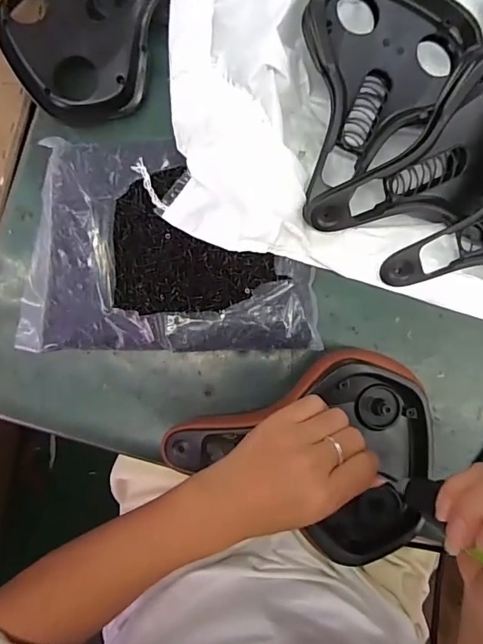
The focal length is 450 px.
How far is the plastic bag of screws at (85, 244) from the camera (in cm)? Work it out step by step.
Edge pixels: (27, 277), (314, 275)
Actual span: about 29.0 cm
Apparent span = sqrt((314 - 27)^2 + (277 - 275)^2) = 287 px
Depth = focal length * actual span / apparent span = 450 * 29.0 / 287 = 45.5 cm
